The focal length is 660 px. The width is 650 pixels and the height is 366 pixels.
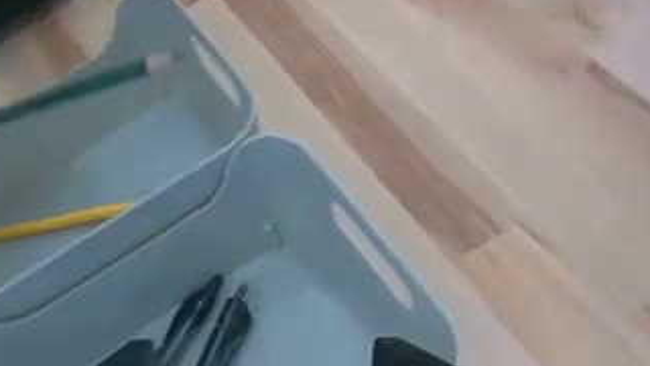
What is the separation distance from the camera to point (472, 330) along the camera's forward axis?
0.318m

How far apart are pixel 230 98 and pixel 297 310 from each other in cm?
11.6

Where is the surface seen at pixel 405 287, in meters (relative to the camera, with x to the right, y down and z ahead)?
(0.031, 0.042, 0.274)

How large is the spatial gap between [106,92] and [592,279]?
28.7 centimetres

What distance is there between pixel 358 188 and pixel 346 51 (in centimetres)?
10.4

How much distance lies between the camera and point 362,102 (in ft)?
1.334

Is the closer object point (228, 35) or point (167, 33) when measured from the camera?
point (167, 33)

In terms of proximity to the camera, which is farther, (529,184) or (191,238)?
(529,184)

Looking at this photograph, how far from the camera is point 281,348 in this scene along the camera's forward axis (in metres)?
0.318

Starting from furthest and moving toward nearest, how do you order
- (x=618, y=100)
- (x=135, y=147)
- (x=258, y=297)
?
(x=135, y=147) → (x=618, y=100) → (x=258, y=297)

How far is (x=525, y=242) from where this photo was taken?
34.0 cm

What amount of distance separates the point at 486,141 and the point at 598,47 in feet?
0.276

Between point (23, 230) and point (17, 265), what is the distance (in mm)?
22

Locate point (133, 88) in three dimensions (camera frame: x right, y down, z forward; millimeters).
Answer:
(-122, -60, 413)

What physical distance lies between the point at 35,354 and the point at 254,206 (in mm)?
132

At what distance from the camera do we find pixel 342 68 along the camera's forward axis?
42.5 cm

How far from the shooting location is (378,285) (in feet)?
0.951

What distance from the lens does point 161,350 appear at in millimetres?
321

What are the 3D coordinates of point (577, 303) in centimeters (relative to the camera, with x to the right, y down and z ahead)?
(11.2, 5.6, 31.9)

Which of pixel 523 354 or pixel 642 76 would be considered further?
pixel 642 76

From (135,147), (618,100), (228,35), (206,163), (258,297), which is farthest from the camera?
(228,35)

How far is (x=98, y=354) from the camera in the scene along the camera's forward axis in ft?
1.080

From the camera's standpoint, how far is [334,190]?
0.916 feet
